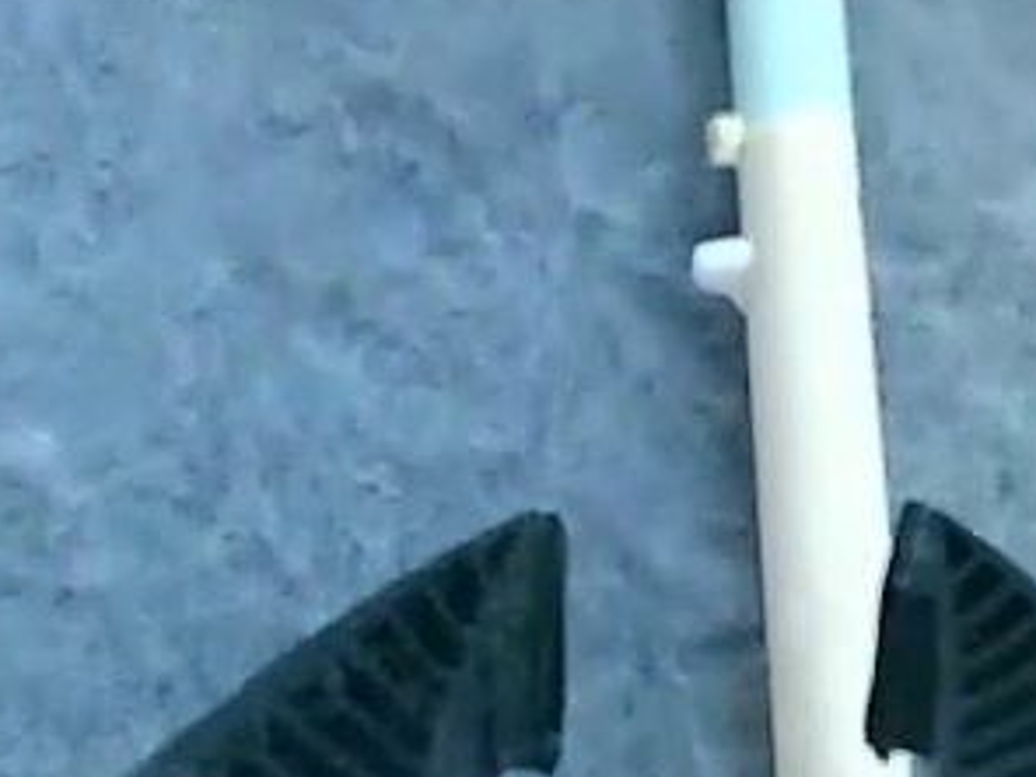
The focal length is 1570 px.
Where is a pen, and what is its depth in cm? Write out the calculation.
Location: (785, 117)
Endpoints: (731, 301), (871, 288)
Apparent size = sqrt((871 - 731)^2 + (301 - 288)^2) = 141 px
Actual size ≈ 1.4 cm
Distance = focal length * actual size / apparent size = 1570 * 1.4 / 141 = 15.6 cm
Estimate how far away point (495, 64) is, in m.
0.169
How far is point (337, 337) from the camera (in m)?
0.161
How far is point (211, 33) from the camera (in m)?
0.171
